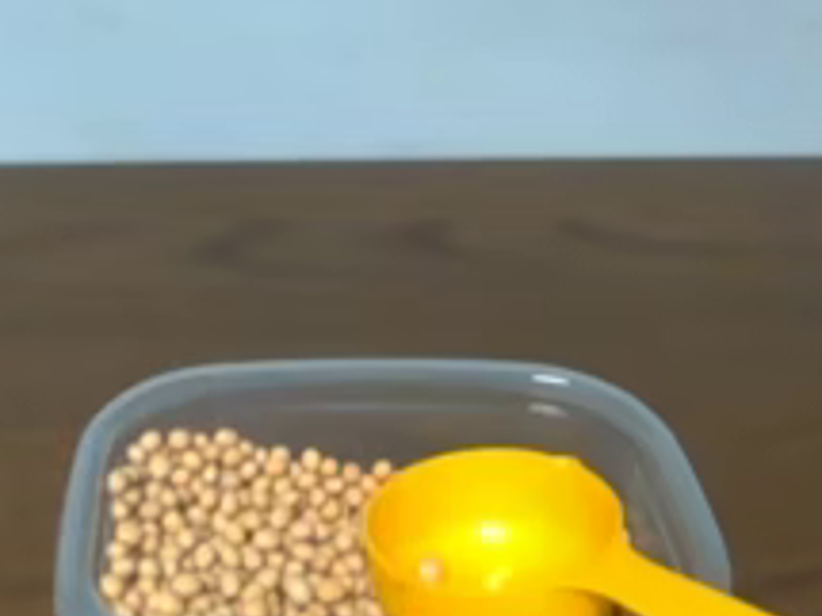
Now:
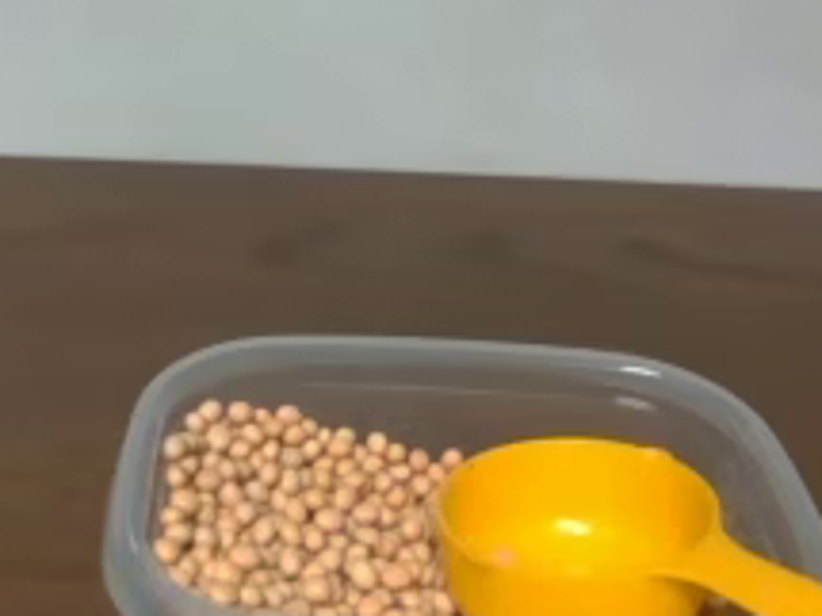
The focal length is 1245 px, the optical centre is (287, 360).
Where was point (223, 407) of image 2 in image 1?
[163, 436]
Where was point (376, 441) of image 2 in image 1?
[310, 458]
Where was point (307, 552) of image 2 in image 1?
[247, 573]
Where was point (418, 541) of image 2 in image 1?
[351, 553]
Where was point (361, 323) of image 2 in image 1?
[302, 321]
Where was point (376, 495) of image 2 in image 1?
[311, 510]
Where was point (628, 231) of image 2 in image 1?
[559, 210]
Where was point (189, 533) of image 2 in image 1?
[133, 565]
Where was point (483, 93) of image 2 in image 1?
[414, 80]
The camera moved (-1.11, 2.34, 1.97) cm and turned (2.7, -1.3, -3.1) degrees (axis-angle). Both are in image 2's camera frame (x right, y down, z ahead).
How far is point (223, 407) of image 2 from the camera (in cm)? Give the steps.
Same point in image 1: (163, 436)
Lens distortion: small
Corrected for the turn = (163, 436) rotated by (-2.7, 1.3, 3.1) degrees = (186, 489)
Shift in y = 489 - 407 = 82 px
Pixels from centre = 489 - 360 = 129 px
Depth = (focal length · move down - pixels from centre · move ahead) / shift = (1245 · 2.34 - 129 · 1.97) / 82 = (2913.3 - 254.13) / 82 = 2659.17 / 82 = 32.4 cm
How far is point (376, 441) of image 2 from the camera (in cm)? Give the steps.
Same point in image 1: (310, 458)
Lens distortion: small
Corrected for the turn = (310, 458) rotated by (-2.7, 1.3, 3.1) degrees = (331, 519)
Shift in y = 519 - 441 = 78 px
Pixels from centre = 519 - 360 = 159 px
Depth = (focal length · move down - pixels from centre · move ahead) / shift = (1245 · 2.34 - 159 · 1.97) / 78 = (2913.3 - 313.23) / 78 = 2600.07 / 78 = 33.3 cm
